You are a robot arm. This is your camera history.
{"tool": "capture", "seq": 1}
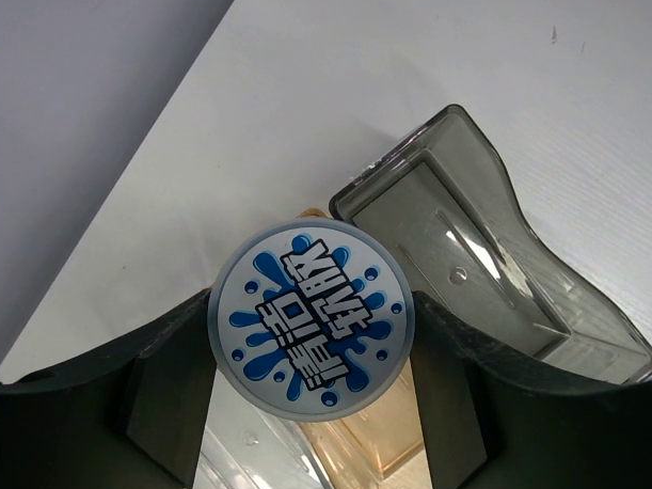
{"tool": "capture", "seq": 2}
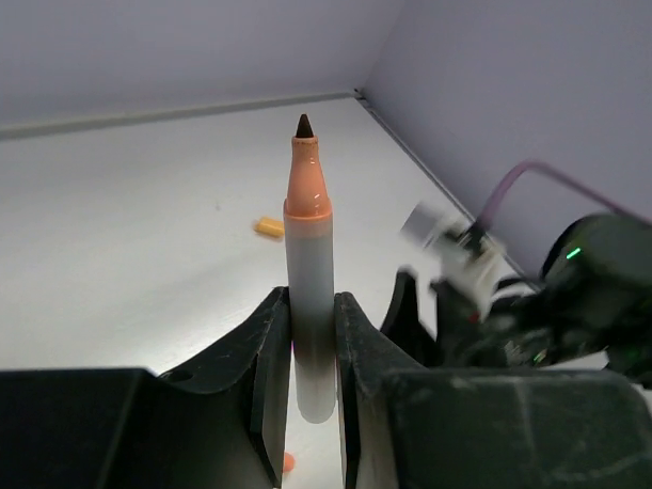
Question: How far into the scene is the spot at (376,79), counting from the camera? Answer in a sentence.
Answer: The picture puts the spot at (376,79) at a depth of 98.7 cm.

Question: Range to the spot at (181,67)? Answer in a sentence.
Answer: The camera is separated from the spot at (181,67) by 67.0 cm.

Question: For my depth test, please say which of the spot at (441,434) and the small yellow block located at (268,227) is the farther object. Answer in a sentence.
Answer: Comparing the small yellow block located at (268,227) and the spot at (441,434), the more distant object is the small yellow block located at (268,227).

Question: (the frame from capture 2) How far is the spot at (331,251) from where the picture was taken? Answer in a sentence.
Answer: The spot at (331,251) is at a depth of 13.0 cm.

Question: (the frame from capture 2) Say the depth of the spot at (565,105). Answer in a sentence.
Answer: Measured from the camera, the spot at (565,105) is 70.6 cm away.

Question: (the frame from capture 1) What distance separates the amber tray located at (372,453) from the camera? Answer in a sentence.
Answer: In camera coordinates, the amber tray located at (372,453) has a depth of 25.5 cm.

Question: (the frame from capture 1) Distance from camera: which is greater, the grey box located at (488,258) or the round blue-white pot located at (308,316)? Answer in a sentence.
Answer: Of the grey box located at (488,258) and the round blue-white pot located at (308,316), the more distant from the viewpoint is the grey box.

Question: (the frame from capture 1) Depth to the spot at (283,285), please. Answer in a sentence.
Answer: The z-distance from the camera to the spot at (283,285) is 12.6 cm.

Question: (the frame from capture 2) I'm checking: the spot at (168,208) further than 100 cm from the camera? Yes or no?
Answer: No.

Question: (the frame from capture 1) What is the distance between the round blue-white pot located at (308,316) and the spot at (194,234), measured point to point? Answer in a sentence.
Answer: The segment joining the round blue-white pot located at (308,316) and the spot at (194,234) has a length of 16.0 cm.

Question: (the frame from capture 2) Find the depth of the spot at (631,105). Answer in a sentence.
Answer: The camera sees the spot at (631,105) at a depth of 63.9 cm.

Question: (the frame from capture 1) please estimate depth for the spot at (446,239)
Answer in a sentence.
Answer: Relative to the camera, the spot at (446,239) sits at a depth of 25.8 cm.

